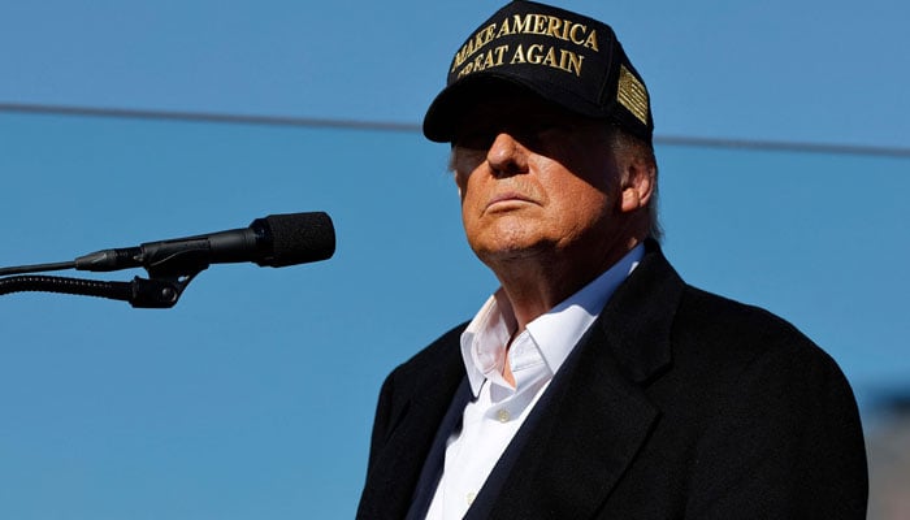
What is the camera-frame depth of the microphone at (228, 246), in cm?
396.2
